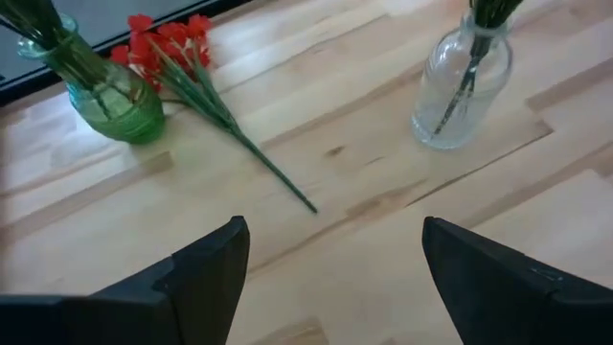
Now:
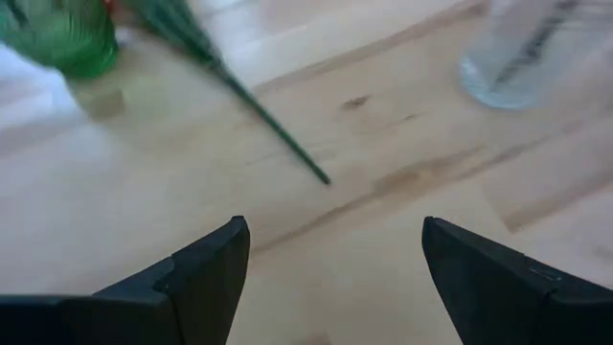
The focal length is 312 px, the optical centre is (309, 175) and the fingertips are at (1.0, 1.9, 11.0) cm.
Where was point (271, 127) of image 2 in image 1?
[273, 173]
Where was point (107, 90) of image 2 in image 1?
[159, 151]
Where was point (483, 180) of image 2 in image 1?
[427, 204]
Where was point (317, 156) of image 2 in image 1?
[308, 193]
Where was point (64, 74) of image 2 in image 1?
[130, 142]
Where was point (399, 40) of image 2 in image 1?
[362, 103]
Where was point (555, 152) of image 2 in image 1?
[481, 180]
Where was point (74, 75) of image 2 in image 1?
[137, 142]
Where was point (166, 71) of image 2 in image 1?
[199, 135]
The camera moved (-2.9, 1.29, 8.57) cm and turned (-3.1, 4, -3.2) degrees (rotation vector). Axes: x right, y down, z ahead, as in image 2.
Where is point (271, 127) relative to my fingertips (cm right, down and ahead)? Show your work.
Same point in image 1: (273, 173)
Lens distortion: small
Corrected for the turn = (273, 173) rotated by (3.1, -4, 3.2) degrees = (251, 153)
Parallax in y = 153 - 127 = 26 px
Pixels from centre = 153 - 175 = -22 px
Depth = (focal length × move down - pixels from centre × move ahead) / parallax = (312 × 1.29 - (-22) × 8.57) / 26 = (402.48 - (-188.54)) / 26 = 591.02 / 26 = 22.7 cm
Right of the camera = (x - centre x) × depth / focal length = (271 - 309) × 22.7 / 312 = -2.8 cm
Down from the camera = (y - centre y) × depth / focal length = (127 - 175) × 22.7 / 312 = -3.5 cm
From the fingertips = (right, down, depth) - fingertips = (-2.8, -3.5, 22.7) - (1.0, 1.9, 11.0) = (-3.8, -5.4, 11.7) cm
Is that point where the fingertips would close? no
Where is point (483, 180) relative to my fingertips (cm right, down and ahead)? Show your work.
Same point in image 1: (427, 204)
Lens distortion: small
Corrected for the turn = (427, 204) rotated by (3.1, -4, 3.2) degrees = (401, 192)
Parallax in x = 401 - 483 = -82 px
Pixels from centre = 401 - 309 = 92 px
Depth = (focal length × move right - pixels from centre × move ahead) / parallax = (312 × (-2.9) - 92 × 8.57) / (-82) = (-904.8 - 788.44) / (-82) = -1693.24 / (-82) = 20.6 cm
Right of the camera = (x - centre x) × depth / focal length = (483 - 309) × 20.6 / 312 = 11.5 cm
Down from the camera = (y - centre y) × depth / focal length = (180 - 175) × 20.6 / 312 = 0.3 cm
From the fingertips = (right, down, depth) - fingertips = (11.5, 0.3, 20.6) - (1.0, 1.9, 11.0) = (10.5, -1.6, 9.6) cm
Is that point where the fingertips would close? no
